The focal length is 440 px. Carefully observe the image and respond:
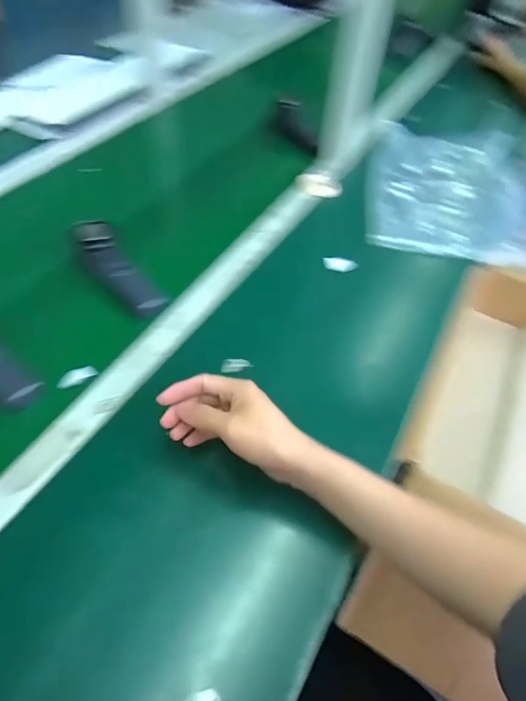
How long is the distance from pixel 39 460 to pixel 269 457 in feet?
0.821

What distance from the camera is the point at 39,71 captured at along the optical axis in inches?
38.46

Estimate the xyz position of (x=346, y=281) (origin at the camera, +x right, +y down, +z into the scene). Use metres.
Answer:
(0.163, -0.134, 0.859)

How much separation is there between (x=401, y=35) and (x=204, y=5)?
1.876ft

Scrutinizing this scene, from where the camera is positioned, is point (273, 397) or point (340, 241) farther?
point (273, 397)

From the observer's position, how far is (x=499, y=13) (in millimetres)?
1221

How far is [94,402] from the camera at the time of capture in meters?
0.495

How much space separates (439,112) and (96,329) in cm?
118.9

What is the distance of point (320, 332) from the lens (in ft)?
2.952

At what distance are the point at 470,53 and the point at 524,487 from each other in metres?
1.182

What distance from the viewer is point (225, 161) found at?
964 mm

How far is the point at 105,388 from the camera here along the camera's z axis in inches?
20.03

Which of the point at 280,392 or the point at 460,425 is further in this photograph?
the point at 280,392

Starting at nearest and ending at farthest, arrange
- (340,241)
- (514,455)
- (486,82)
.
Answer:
(514,455) → (340,241) → (486,82)

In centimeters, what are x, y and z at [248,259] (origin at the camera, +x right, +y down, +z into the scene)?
(-2.1, -13.5, 65.7)

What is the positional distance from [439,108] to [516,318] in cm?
87.2

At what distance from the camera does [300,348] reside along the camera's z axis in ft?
3.032

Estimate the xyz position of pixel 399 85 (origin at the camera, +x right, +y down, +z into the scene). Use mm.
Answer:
(353, -685, 1147)

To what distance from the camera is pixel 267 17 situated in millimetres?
1244

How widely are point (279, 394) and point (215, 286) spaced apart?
1.267ft

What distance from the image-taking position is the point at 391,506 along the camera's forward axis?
0.366 metres

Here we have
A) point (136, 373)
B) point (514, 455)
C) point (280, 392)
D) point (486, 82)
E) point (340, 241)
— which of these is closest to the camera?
point (136, 373)

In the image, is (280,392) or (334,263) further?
(280,392)
